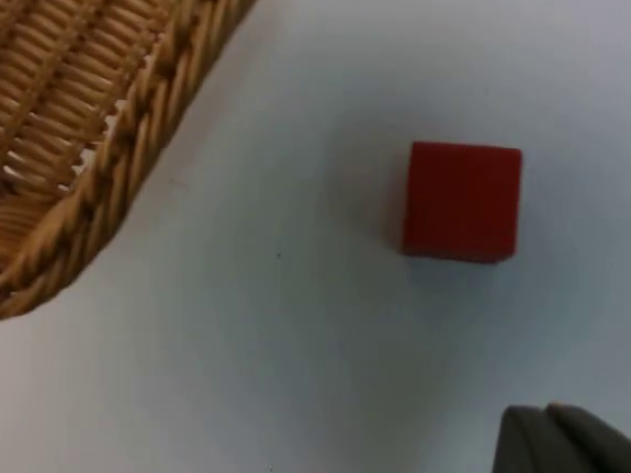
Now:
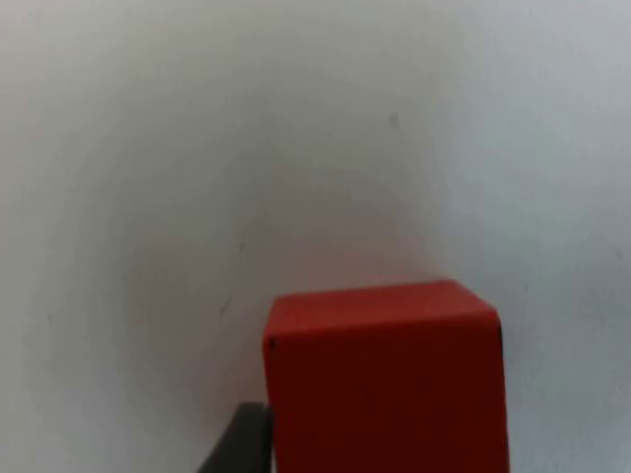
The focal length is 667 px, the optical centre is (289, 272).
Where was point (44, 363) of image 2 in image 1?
[279, 170]
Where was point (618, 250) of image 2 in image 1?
[594, 166]
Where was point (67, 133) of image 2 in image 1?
[320, 59]
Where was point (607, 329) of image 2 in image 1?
[582, 206]
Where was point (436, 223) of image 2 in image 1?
[499, 135]
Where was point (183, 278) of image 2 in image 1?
[360, 140]
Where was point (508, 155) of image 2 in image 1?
[543, 107]
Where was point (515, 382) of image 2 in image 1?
[527, 226]
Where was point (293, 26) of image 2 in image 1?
[444, 28]
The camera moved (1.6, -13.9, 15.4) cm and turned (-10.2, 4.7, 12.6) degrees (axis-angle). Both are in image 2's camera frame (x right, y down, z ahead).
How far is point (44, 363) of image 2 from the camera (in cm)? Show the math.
Same point in image 1: (279, 170)
Lens distortion: small
Without the rotation = (279, 170) rotated by (10.2, -4.7, -12.6) degrees = (186, 55)
Parallax in y = 55 − 363 = -308 px
Pixels from centre = 55 − 272 = -217 px
Depth = (focal length × move down − pixels from centre × move ahead) ÷ parallax = (667 × (-13.9) − (-217) × 15.4) ÷ (-308) = (-9271.3 − (-3341.8)) ÷ (-308) = -5929.5 ÷ (-308) = 19.3 cm
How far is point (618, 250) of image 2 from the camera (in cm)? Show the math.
Same point in image 1: (594, 166)
Lens distortion: small
Without the rotation = (594, 166) rotated by (10.2, -4.7, -12.6) degrees = (501, -15)
Parallax in y = -15 − 250 = -265 px
Pixels from centre = -15 − 272 = -287 px
Depth = (focal length × move down − pixels from centre × move ahead) ÷ parallax = (667 × (-13.9) − (-287) × 15.4) ÷ (-265) = (-9271.3 − (-4419.8)) ÷ (-265) = -4851.5 ÷ (-265) = 18.3 cm
